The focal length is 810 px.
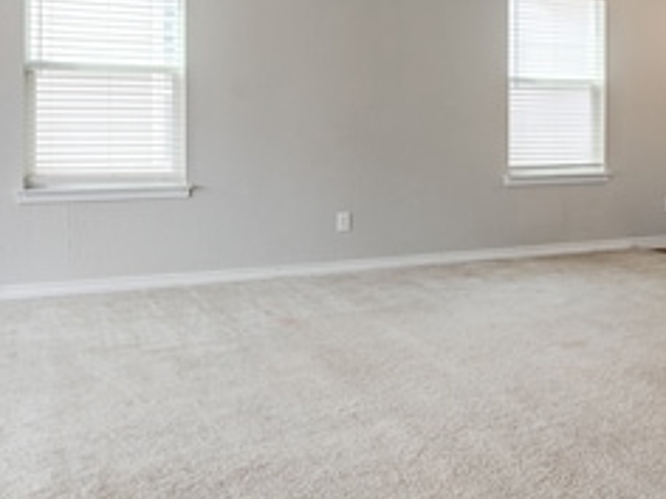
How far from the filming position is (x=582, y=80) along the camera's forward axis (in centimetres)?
623

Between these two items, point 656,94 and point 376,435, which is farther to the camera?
point 656,94

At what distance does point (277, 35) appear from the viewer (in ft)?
17.7

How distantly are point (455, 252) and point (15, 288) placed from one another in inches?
114

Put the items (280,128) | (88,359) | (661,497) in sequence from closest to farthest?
(661,497) < (88,359) < (280,128)

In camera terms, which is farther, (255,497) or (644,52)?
(644,52)

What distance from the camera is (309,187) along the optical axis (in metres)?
5.61

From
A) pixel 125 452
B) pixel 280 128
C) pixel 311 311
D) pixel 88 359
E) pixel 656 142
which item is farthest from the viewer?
pixel 656 142

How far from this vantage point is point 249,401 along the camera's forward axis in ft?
10.6

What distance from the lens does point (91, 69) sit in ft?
16.8

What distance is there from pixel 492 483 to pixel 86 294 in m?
3.44

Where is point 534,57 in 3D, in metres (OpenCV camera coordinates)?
(1.59, -1.50, 6.07)

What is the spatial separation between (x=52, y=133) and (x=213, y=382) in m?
2.41

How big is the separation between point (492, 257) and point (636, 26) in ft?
7.52

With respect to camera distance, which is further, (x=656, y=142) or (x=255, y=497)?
(x=656, y=142)

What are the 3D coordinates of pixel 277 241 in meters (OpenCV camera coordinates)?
(-0.34, -0.08, 5.60)

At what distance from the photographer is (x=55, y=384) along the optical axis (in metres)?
3.53

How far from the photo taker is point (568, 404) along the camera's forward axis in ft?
9.84

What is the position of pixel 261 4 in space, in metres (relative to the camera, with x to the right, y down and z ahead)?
(-0.46, -1.64, 5.32)

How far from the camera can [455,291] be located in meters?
4.98

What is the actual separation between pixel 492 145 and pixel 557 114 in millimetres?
670

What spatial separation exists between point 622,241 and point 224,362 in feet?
13.1

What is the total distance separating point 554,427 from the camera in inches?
110
